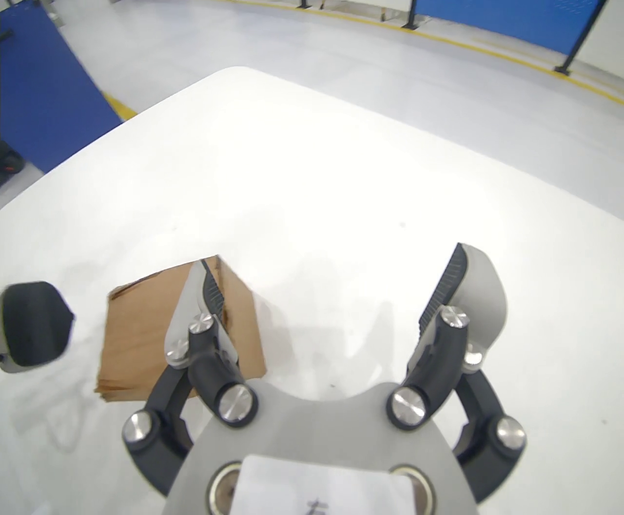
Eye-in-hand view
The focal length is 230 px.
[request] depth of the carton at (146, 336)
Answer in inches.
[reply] About 5.4in
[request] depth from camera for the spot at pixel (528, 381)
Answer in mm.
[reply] About 196mm
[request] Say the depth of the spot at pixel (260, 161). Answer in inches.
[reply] About 13.6in
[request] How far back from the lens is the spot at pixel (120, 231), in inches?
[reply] About 11.1in
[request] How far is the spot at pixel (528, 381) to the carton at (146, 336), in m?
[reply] About 0.303m
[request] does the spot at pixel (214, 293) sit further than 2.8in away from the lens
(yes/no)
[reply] Yes
